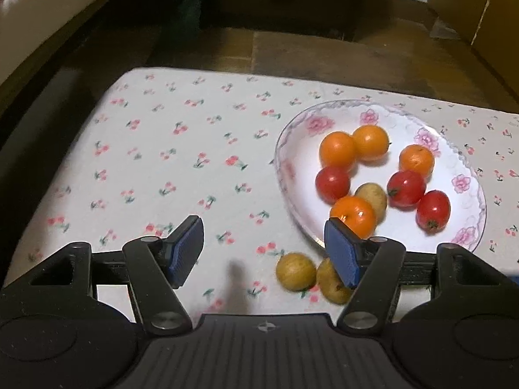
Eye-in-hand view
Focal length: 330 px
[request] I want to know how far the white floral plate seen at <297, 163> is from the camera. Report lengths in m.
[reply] The white floral plate seen at <297, 163> sits about 0.261 m away.
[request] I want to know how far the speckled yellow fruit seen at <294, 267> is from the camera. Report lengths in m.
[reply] The speckled yellow fruit seen at <294, 267> sits about 0.193 m away.
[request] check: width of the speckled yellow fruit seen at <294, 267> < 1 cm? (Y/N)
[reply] N
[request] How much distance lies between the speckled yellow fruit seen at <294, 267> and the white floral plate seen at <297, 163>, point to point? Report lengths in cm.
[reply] It comes to 9.3 cm.
